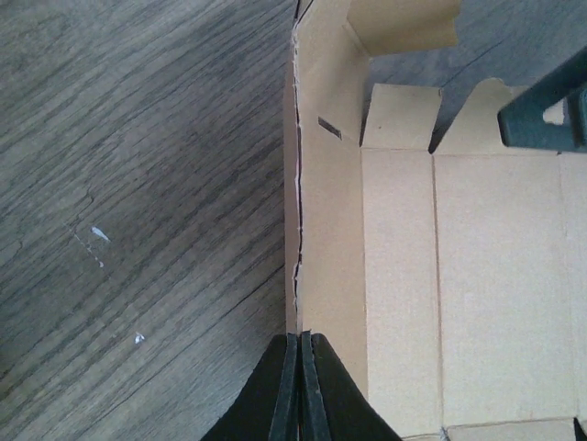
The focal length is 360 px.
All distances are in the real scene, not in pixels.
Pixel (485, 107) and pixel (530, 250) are 94 mm apart.
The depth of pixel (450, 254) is 222 mm.
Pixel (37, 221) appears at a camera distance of 202 mm.
